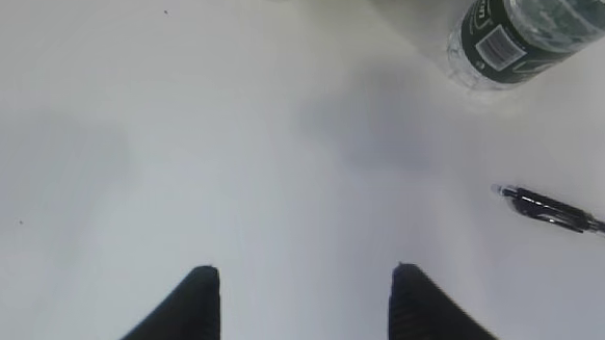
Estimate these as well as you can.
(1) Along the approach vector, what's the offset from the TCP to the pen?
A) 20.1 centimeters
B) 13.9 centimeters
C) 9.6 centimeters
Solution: A
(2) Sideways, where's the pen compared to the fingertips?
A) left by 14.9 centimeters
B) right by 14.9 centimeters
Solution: B
